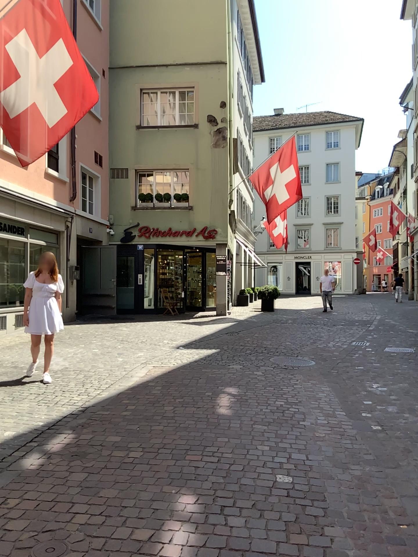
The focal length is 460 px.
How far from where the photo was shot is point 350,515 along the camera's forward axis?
8.73ft

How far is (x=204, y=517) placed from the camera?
2590mm

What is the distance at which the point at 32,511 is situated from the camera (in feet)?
8.82

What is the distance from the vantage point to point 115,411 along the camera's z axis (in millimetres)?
4531

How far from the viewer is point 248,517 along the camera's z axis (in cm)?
260

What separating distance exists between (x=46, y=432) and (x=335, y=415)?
2.66 meters

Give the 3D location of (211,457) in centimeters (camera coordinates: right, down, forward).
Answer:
(1, 135, 346)

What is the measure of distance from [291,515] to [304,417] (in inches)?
70.4

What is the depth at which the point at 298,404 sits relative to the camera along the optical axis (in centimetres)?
473

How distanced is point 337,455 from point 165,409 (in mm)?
1751

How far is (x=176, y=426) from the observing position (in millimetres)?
4109

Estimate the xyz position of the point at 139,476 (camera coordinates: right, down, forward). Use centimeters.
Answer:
(-48, 135, 312)

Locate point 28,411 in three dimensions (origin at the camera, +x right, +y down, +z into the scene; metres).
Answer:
(-1.78, 1.32, 4.54)

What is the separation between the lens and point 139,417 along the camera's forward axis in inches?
171

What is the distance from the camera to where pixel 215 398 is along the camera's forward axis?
491cm
